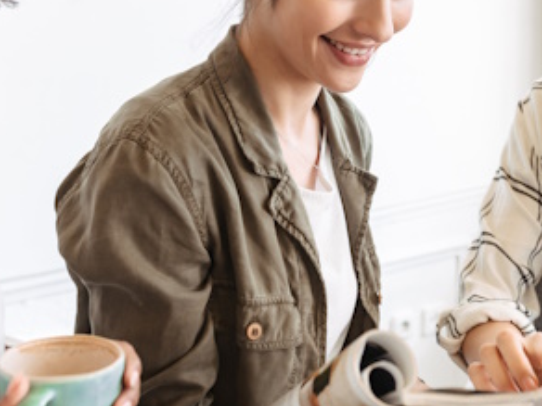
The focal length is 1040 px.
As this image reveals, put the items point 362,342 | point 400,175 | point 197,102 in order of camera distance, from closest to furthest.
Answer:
point 362,342 → point 197,102 → point 400,175

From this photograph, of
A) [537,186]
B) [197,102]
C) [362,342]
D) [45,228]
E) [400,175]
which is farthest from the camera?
[400,175]

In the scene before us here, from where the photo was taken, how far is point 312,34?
1239 millimetres

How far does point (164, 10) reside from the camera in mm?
2228

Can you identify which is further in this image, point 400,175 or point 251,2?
point 400,175

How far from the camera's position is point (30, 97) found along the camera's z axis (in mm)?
2098

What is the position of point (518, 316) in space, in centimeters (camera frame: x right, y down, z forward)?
(33, 15, 139)

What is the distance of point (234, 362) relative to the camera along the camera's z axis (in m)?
1.26

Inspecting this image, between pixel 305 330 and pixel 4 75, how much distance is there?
3.41ft

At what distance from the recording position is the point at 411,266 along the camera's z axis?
9.12ft

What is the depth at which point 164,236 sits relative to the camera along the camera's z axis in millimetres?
1149

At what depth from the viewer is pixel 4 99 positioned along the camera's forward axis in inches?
81.3

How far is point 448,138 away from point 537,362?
5.23 ft

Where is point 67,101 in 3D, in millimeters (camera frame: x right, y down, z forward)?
(-415, -210, 2149)

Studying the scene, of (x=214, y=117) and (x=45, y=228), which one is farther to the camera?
(x=45, y=228)

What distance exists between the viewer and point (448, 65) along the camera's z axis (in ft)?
8.94

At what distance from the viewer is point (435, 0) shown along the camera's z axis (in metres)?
2.65

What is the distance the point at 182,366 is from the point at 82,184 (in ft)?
0.78

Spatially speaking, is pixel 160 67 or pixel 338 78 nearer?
pixel 338 78

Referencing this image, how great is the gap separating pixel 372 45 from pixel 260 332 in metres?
0.37

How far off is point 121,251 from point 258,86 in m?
0.31

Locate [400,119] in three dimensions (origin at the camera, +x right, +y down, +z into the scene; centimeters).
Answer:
(33, -22, 267)

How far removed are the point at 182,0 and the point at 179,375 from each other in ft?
4.10
